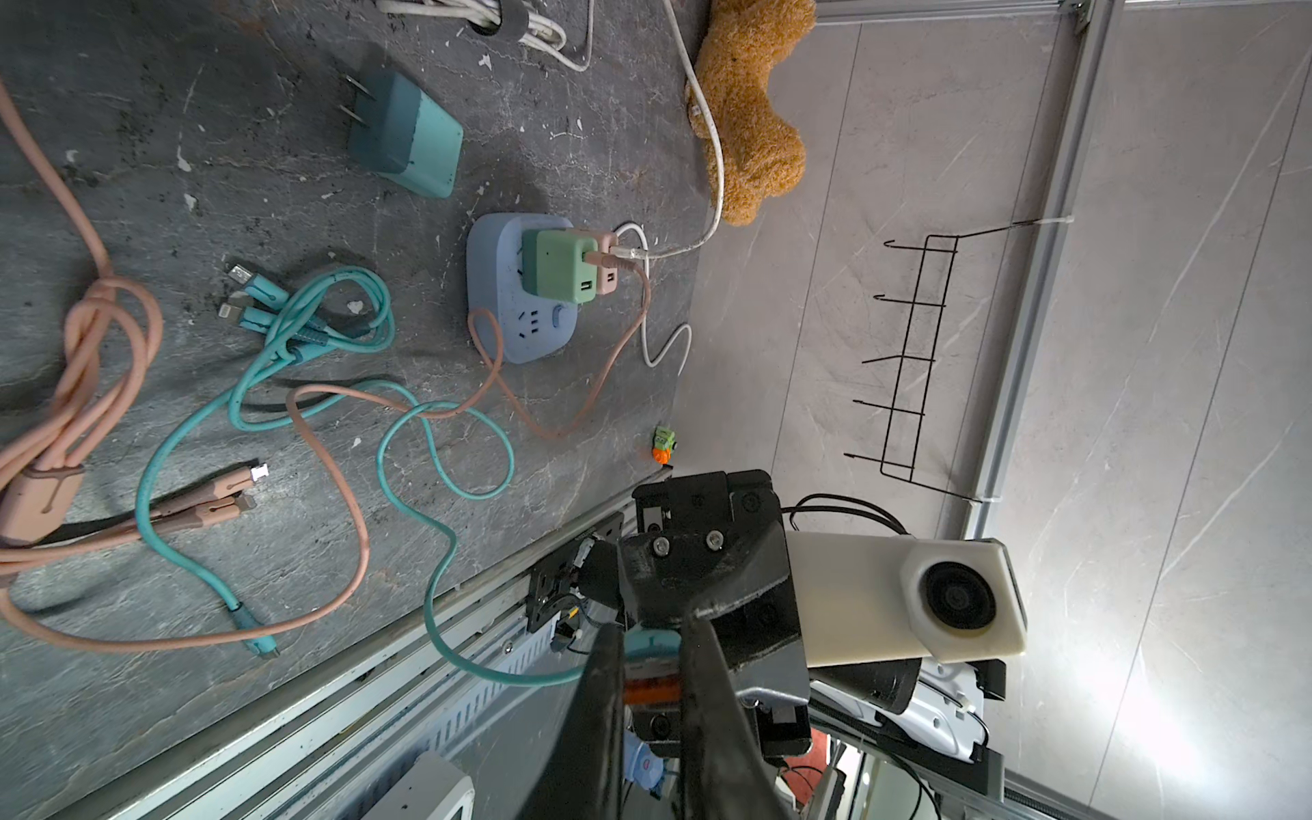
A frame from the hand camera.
Operator: Plotting raw top-origin pixel (x, y) centers on a standard y-up chart, which point sits nearer the chart's bottom, the green adapter at [557, 275] or the teal adapter at [407, 138]?
Robot: The teal adapter.
Operator: If the teal adapter at [407, 138] were pushed directly away from the centre of the photo, which way would it move in the image, right or left?
Robot: Left.
